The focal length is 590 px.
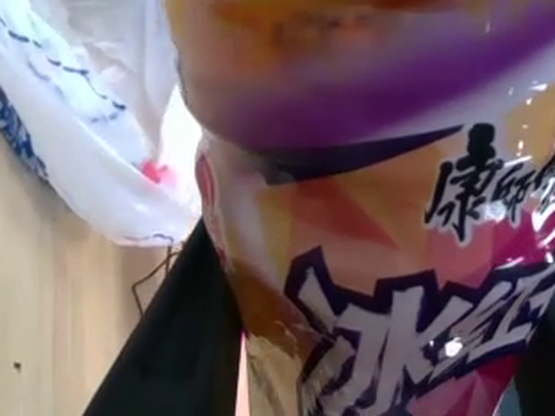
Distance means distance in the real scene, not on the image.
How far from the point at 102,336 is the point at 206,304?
1.030ft

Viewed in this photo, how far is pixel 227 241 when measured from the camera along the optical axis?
0.084 m

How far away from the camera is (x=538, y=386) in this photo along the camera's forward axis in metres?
0.088

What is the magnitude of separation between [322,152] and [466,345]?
0.036 metres

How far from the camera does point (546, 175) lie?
0.227ft

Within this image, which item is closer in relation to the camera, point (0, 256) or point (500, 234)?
point (500, 234)

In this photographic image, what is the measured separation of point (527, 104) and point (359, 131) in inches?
0.75

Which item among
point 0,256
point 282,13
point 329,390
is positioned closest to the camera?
point 282,13

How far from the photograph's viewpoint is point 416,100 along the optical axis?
62mm

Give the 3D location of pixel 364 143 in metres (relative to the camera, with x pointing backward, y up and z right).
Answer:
(-0.065, 0.007, 0.010)

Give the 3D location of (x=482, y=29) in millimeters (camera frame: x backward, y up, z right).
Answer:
(-58, 18, 21)

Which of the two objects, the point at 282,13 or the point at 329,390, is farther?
the point at 329,390

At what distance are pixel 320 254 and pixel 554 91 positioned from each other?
0.034 metres

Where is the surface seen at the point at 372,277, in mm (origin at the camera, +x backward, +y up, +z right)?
(-74, -9, 12)

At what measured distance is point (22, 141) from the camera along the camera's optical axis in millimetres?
294

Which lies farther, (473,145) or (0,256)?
(0,256)

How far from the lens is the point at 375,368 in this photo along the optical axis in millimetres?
82

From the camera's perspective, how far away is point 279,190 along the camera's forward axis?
7.2 centimetres

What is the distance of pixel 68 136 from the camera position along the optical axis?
0.283 m

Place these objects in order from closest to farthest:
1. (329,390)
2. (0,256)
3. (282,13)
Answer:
(282,13) → (329,390) → (0,256)

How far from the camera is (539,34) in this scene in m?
0.059

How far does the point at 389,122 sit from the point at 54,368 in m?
0.279
